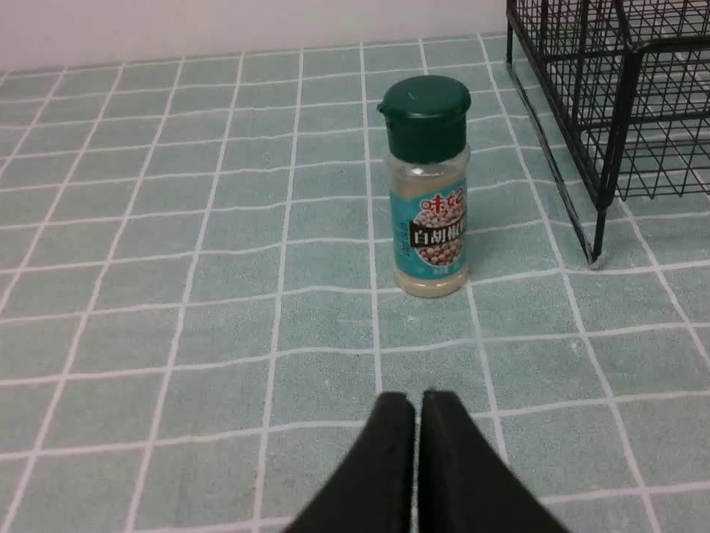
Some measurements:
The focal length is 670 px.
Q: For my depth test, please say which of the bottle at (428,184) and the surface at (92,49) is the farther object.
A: The surface at (92,49)
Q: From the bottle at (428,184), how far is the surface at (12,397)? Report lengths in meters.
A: 0.202 meters
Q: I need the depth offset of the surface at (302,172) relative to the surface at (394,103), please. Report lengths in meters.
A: 0.144 meters
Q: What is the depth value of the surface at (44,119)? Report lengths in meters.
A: 0.493 meters
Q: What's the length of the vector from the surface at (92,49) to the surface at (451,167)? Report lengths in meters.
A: 0.395 meters
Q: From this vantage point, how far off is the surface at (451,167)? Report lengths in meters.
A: 0.282 meters
